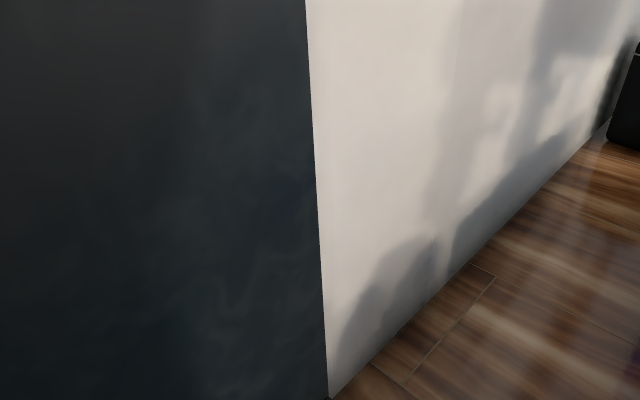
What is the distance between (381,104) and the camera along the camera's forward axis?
0.308 m

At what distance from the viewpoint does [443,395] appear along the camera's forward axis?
1.412 feet

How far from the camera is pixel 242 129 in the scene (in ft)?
0.620

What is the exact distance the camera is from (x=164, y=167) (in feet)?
0.553

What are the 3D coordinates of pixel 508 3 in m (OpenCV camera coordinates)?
(0.163, -0.170, 0.389)

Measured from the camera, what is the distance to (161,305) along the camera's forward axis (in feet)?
0.633

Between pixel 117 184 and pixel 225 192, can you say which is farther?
pixel 225 192

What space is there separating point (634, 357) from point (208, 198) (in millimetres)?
479

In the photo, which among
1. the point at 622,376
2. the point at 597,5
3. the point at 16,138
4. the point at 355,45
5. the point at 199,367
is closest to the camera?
the point at 16,138

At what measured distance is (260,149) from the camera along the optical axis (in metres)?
0.201

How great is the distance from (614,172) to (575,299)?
32.7cm

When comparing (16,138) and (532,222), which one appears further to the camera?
(532,222)

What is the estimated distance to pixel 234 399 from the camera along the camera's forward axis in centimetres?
26.0

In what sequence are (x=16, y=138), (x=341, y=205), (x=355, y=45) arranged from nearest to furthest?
(x=16, y=138), (x=355, y=45), (x=341, y=205)

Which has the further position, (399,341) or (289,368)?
(399,341)

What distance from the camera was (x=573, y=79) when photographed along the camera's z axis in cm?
61.7

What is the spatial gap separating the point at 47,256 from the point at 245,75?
3.80 inches

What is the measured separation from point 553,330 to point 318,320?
323 mm

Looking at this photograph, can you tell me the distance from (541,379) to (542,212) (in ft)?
0.950

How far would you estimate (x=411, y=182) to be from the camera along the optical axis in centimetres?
38.4

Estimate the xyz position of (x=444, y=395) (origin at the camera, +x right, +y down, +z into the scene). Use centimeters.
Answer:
(11.9, 18.7, 43.0)

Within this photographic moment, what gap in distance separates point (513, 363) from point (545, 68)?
330 millimetres

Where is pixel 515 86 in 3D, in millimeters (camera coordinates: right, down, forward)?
(206, -120, 473)
